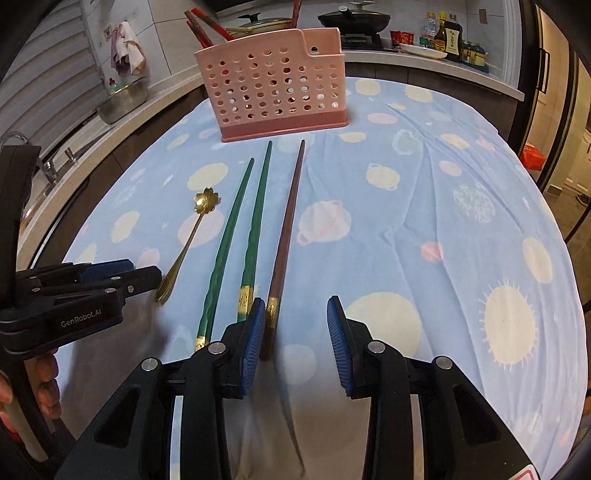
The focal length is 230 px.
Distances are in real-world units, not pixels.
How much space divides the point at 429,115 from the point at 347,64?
49.9 cm

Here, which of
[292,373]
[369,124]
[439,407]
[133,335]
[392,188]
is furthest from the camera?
[369,124]

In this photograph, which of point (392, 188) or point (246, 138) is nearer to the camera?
point (392, 188)

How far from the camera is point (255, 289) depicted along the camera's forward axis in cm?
15.2

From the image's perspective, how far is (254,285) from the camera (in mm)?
153

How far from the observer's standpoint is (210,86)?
228 millimetres

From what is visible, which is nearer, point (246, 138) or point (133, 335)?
point (133, 335)

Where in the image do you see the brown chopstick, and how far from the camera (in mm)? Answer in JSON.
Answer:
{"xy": [286, 225], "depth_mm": 181}

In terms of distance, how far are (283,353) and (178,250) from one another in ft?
0.419

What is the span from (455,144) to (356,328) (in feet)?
0.967

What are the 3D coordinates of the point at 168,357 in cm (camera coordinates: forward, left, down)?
(12.7, 8.9, 7.6)

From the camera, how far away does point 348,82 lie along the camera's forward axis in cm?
37.0

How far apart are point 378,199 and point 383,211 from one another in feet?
0.047

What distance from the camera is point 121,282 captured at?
0.116m

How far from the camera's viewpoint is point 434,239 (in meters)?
0.154

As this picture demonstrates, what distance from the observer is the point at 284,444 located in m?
0.090

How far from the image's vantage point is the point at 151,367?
2.42 inches

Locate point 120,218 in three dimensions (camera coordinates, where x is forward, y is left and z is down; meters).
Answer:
(0.235, 0.233, -0.039)
